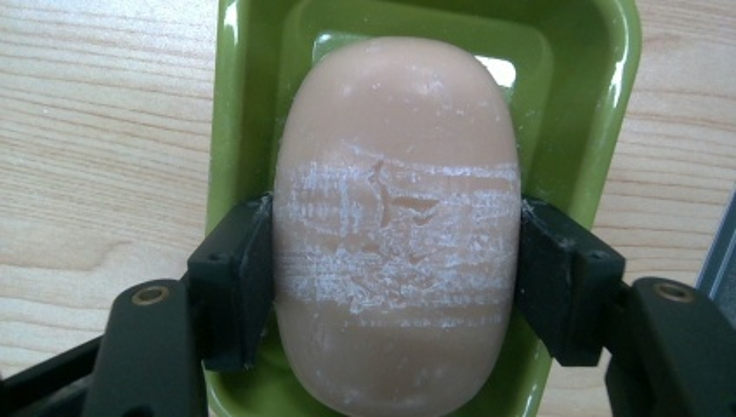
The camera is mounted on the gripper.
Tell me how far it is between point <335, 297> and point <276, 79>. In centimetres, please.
Looks like 6.4 cm.
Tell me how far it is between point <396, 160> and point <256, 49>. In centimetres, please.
Looks like 4.4 cm.
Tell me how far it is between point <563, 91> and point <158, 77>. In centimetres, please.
Looks like 11.6 cm.
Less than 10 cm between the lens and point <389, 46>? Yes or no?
yes
